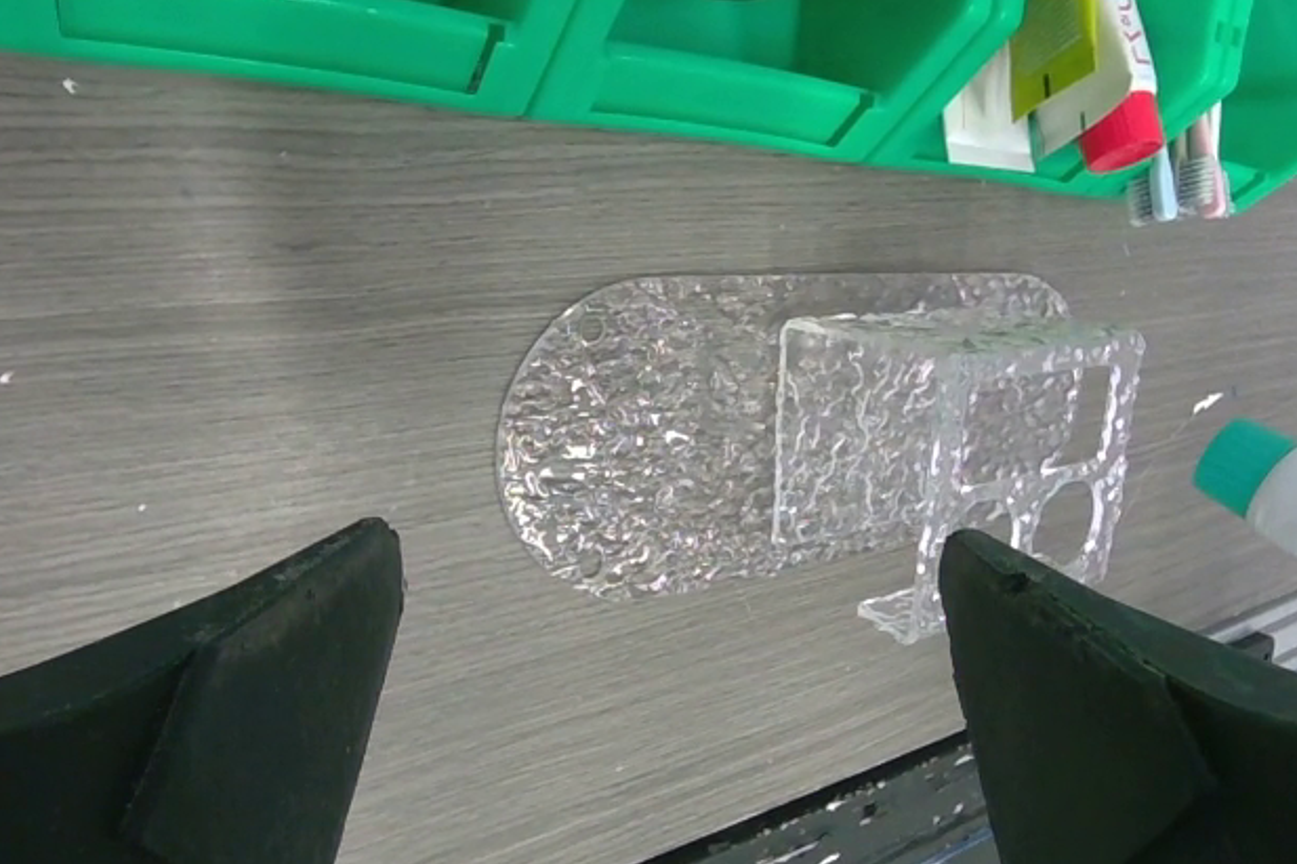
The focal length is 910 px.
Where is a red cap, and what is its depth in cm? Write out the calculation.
Pixel: (1125, 137)
Opposite edges: (1082, 146), (1160, 120)
Size in pixels = √((1160 − 1082)² + (146 − 120)²) = 82 px
Real size ≈ 2.7 cm
Depth = focal length × real size / size in pixels = 910 × 2.7 / 82 = 30.0 cm
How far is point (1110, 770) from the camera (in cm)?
8.9
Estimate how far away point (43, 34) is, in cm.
18.7
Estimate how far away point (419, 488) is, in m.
0.28
